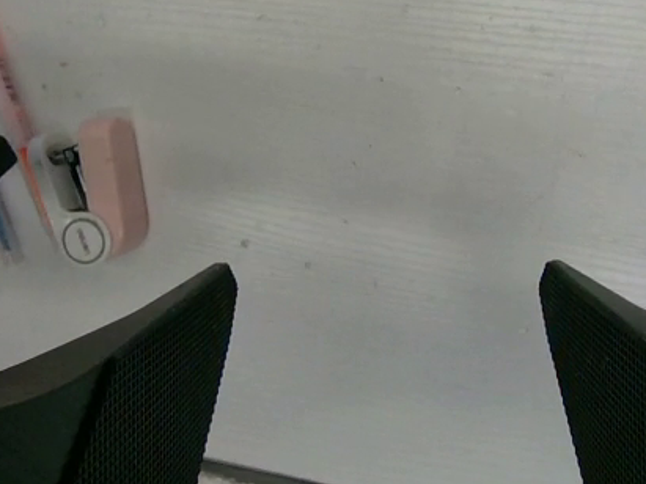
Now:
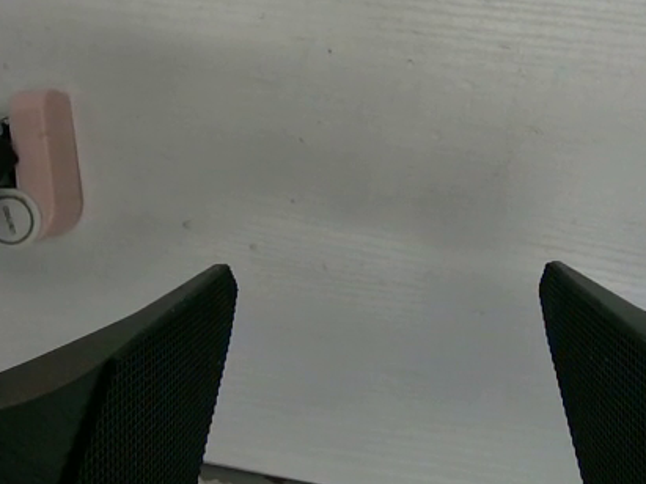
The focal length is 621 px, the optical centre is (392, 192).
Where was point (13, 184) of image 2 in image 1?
[84, 207]
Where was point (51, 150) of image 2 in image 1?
[120, 174]
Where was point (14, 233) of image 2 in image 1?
[88, 253]
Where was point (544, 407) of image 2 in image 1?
hidden
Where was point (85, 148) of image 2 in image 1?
[150, 171]
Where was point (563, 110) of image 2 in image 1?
[606, 135]
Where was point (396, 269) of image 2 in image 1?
[444, 287]
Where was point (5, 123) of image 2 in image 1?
[75, 150]
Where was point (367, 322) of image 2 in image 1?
[415, 338]
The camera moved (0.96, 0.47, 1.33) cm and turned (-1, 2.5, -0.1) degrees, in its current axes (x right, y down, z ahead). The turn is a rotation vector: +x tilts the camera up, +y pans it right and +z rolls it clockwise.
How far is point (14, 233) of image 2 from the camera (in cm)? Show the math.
Match in image 1: (88, 253)
Lens distortion: small
Without the rotation = (88, 253) rotated by (1, -2.5, 0.1) degrees = (54, 243)
Parallax in x = 54 - 14 = 40 px
Pixels from centre = 54 - 392 = -338 px
Depth = (focal length * move right - pixels from centre * move ahead) / parallax = (621 * 0.96 - (-338) * 1.33) / 40 = (596.16 - (-449.54)) / 40 = 1045.7 / 40 = 26.1 cm
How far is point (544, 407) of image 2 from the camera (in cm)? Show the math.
Match in image 1: hidden, so can't triangulate
Depth by eye ≈ 26.9 cm
